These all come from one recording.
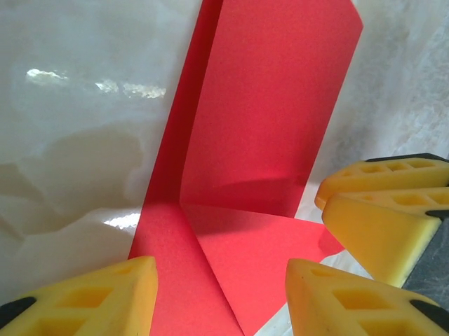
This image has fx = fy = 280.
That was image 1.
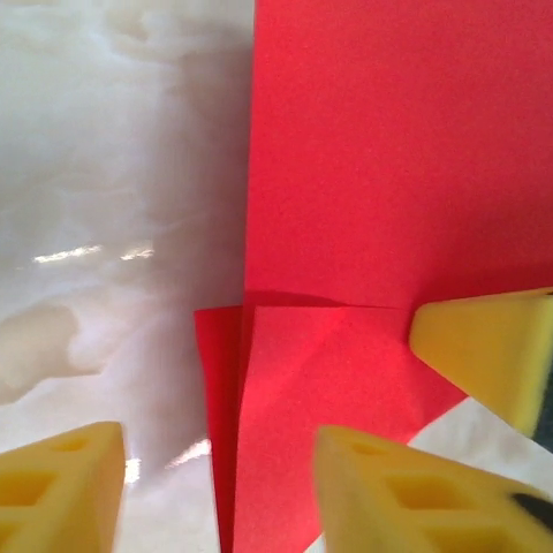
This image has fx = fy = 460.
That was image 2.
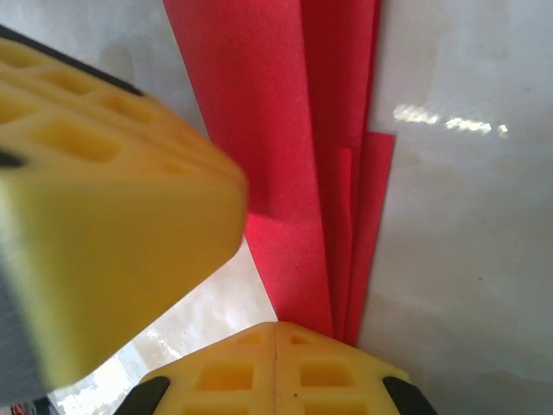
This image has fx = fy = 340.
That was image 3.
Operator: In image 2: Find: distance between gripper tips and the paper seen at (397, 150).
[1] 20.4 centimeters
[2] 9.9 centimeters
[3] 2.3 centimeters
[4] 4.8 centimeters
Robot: 2
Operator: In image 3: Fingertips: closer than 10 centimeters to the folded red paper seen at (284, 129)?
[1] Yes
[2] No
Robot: 1
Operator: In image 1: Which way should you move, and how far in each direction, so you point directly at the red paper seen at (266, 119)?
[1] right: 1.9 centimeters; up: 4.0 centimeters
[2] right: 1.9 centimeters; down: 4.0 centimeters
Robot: 1
